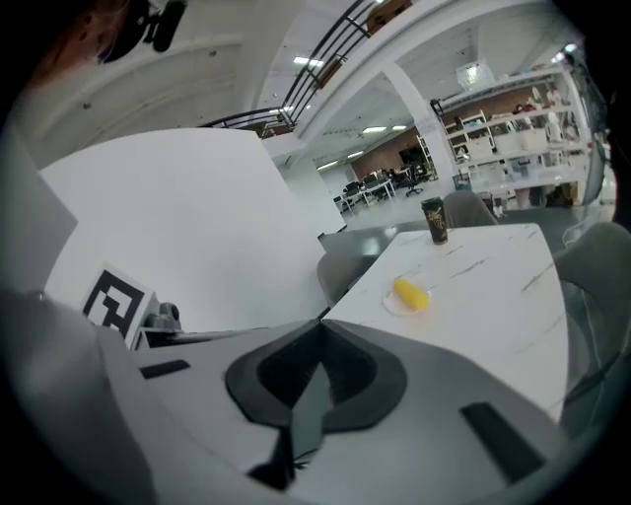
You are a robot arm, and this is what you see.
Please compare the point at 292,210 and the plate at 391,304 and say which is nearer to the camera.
plate at 391,304
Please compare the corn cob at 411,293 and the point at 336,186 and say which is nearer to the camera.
corn cob at 411,293
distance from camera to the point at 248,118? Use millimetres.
2548
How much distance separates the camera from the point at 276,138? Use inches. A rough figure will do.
103
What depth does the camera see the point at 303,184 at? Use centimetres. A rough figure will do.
419
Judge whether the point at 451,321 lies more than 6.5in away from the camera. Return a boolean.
true
